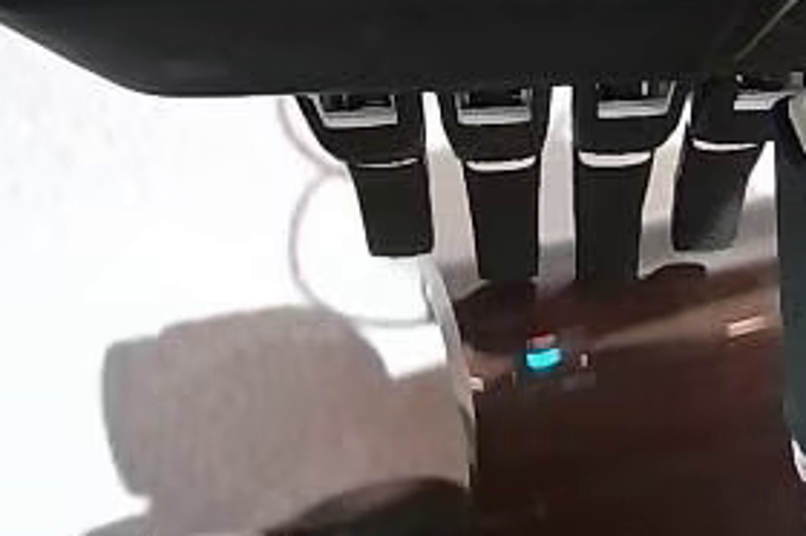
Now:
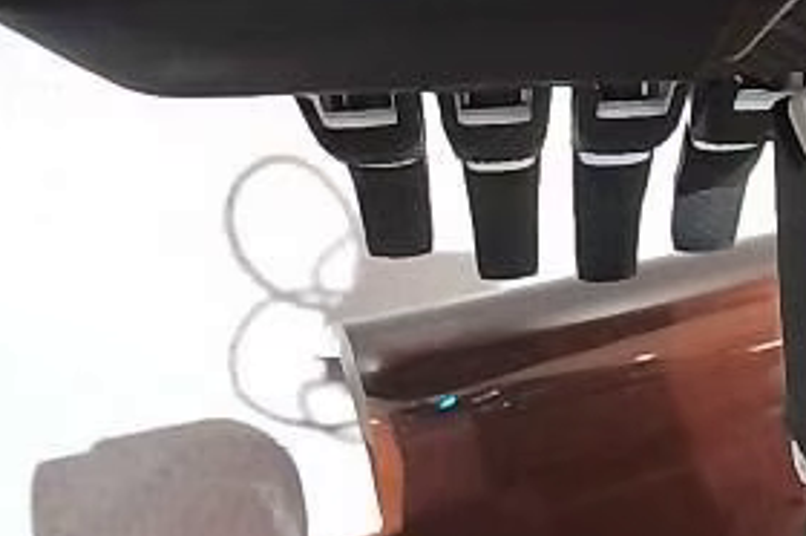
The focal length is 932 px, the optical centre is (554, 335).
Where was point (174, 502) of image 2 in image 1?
[246, 425]
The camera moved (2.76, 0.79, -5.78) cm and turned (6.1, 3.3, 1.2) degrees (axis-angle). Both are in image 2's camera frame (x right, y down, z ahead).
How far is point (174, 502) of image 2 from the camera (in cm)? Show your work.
In image 1: (246, 425)
Lens distortion: small
Corrected for the turn = (246, 425) rotated by (-6.1, -3.3, -1.2) degrees = (183, 537)
Parallax in y = 537 - 502 = 35 px
Pixels from centre = 537 - 335 = 202 px
Depth = (focal length · move down - pixels from centre · move ahead) / parallax = (932 · 0.79 - 202 · (-5.78)) / 35 = (736.28 - (-1167.56)) / 35 = 1903.84 / 35 = 54.4 cm
